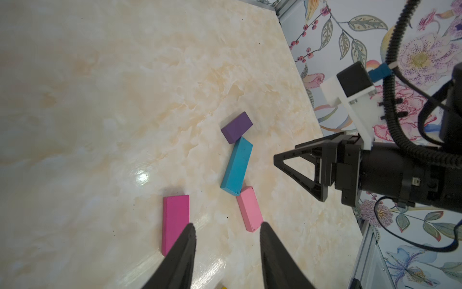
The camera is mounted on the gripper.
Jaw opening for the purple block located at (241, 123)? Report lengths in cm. 3.0cm.
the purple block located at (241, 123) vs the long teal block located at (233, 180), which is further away The purple block.
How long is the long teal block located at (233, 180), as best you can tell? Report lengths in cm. 9.1cm.
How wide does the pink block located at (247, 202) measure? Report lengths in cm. 3.2cm.
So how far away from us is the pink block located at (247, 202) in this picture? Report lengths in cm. 25.8cm.
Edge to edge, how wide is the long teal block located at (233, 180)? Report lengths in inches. 1.3in.
